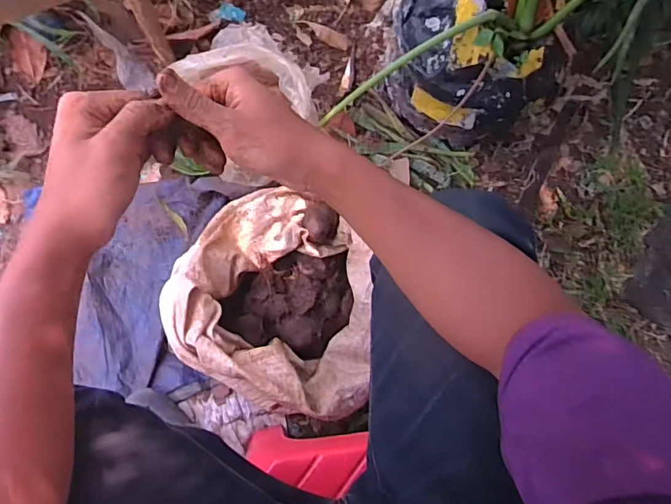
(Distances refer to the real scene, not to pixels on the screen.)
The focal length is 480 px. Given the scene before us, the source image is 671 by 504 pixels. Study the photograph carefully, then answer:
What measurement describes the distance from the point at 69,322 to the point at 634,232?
978 mm

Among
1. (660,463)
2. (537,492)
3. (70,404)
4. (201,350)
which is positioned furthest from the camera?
(201,350)

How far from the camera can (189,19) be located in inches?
39.46

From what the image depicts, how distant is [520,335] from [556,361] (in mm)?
43

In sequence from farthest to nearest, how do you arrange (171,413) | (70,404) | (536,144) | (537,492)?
(536,144)
(171,413)
(70,404)
(537,492)

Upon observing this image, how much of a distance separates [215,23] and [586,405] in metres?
1.00

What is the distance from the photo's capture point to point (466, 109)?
0.81m

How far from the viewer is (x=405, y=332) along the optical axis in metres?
0.47

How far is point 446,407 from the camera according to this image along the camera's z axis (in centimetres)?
45.0

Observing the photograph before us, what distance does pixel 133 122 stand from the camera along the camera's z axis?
1.051ft

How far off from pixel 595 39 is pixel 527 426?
84.9 cm

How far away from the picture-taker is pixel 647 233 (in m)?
0.93

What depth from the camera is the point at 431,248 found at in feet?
1.23

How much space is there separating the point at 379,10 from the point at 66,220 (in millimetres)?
917

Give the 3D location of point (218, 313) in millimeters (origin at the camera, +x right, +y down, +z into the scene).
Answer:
(-181, 94, 745)

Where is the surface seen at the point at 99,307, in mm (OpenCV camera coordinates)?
(-415, 98, 848)

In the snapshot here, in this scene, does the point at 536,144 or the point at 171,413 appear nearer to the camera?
the point at 171,413

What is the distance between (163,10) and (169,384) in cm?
74.4

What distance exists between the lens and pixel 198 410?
83.0 cm

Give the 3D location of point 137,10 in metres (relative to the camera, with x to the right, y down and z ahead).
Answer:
(-0.319, -0.390, 0.777)

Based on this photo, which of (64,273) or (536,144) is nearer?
(64,273)

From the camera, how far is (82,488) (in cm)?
36.2
